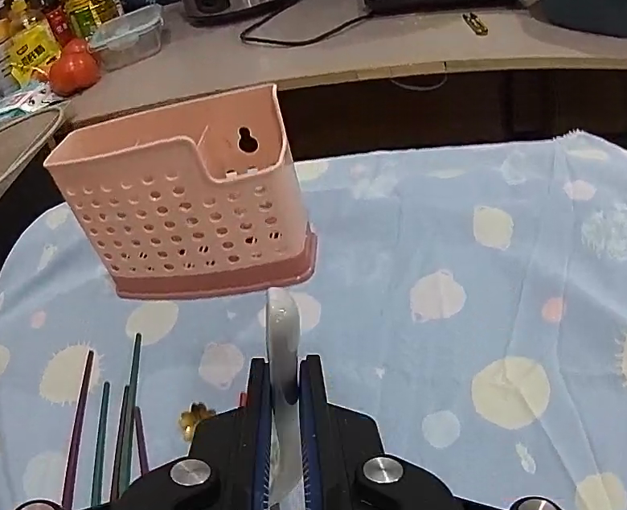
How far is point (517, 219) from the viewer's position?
38.3 cm

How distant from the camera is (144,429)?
326 mm

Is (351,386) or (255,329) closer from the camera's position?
(351,386)

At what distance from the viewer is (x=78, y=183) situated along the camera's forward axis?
1.158ft

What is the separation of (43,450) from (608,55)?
0.768 meters

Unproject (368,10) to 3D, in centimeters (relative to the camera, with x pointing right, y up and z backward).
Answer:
(10.0, 42.3, -79.2)

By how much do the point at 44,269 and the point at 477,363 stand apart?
42.5 cm

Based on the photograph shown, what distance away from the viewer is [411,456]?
0.897 feet

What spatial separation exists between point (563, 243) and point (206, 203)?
273 millimetres

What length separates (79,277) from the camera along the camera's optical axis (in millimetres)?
464

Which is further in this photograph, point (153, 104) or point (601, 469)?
point (153, 104)

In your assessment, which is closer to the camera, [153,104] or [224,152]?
[224,152]

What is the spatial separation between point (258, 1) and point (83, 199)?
26.12 inches

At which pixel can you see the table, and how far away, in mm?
(391, 234), 409 mm

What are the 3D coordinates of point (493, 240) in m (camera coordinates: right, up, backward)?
(0.142, 0.011, -0.377)

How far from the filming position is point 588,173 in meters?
0.397

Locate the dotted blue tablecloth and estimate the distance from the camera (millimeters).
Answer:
(565, 323), 308 millimeters

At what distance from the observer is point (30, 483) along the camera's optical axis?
0.301 meters

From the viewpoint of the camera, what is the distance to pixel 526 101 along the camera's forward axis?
2.444ft

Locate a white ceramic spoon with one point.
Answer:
[281,335]
